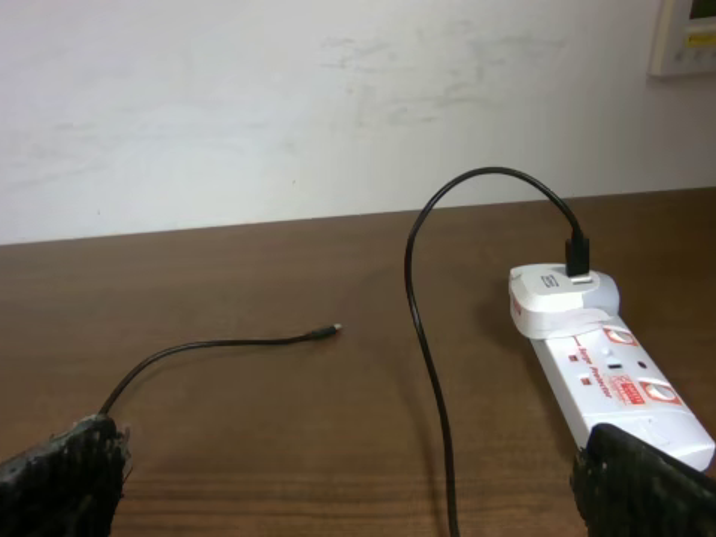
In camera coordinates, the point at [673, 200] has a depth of fifty-eight centimetres.
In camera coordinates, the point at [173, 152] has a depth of fifty-nine centimetres.
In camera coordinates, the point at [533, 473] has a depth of twenty-eight centimetres.
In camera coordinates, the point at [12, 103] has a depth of fifty-six centimetres.
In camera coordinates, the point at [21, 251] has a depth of sixty-three centimetres.
